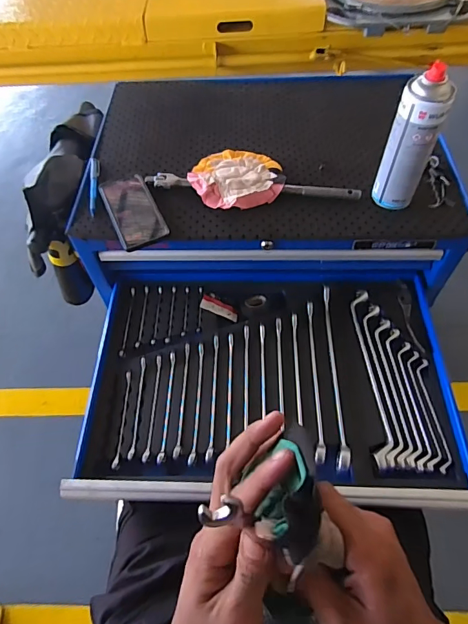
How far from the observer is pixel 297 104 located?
0.78 meters

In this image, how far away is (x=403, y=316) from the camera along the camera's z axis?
2.441 ft

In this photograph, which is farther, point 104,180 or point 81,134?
point 81,134

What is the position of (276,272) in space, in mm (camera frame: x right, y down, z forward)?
(82, -78, 800)

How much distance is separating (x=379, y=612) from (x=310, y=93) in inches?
31.41

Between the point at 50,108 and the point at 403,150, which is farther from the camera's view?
the point at 50,108

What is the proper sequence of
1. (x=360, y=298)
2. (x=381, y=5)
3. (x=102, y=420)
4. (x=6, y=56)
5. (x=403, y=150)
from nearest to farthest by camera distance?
(x=403, y=150) → (x=102, y=420) → (x=360, y=298) → (x=381, y=5) → (x=6, y=56)

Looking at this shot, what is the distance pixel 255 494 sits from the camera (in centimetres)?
26.0

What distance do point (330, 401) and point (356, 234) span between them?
10.56 inches

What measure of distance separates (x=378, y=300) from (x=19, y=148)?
2259 mm

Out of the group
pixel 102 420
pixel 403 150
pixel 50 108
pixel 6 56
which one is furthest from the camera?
pixel 50 108

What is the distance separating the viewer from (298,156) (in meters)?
0.75

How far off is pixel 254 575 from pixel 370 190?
1.976ft

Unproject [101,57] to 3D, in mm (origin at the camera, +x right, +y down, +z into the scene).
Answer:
(-331, -635, 1001)

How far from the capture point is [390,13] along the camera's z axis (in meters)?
0.88

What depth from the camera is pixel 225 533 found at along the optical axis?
0.896 ft

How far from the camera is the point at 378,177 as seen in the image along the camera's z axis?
660 millimetres

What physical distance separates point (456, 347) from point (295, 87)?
2054 millimetres

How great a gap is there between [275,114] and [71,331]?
127.6 centimetres

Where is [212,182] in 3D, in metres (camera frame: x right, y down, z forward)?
(-0.037, -0.219, 0.690)

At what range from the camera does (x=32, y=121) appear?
2.37 m

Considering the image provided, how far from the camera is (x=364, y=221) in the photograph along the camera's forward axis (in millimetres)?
665

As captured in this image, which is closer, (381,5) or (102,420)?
(102,420)
